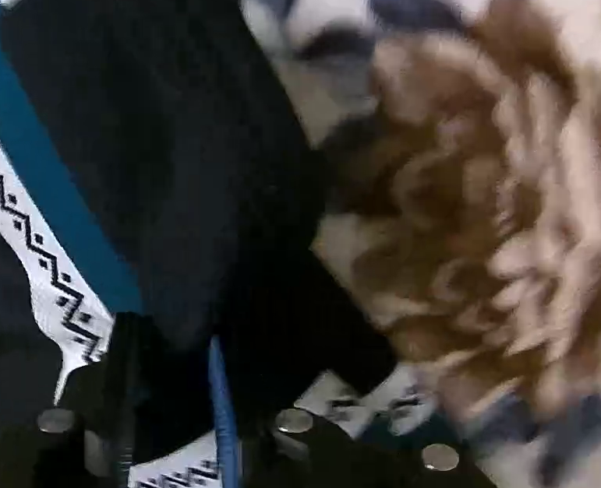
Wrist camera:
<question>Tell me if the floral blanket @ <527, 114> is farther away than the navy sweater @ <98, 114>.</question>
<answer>Yes.</answer>
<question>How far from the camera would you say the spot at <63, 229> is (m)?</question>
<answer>0.115m.</answer>
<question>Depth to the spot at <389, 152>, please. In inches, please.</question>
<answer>6.8in.</answer>
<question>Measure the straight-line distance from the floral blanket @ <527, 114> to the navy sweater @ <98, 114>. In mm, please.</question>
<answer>159mm.</answer>
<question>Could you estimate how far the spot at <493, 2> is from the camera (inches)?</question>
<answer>6.5in.</answer>
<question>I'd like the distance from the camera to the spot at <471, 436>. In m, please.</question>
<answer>0.189m.</answer>
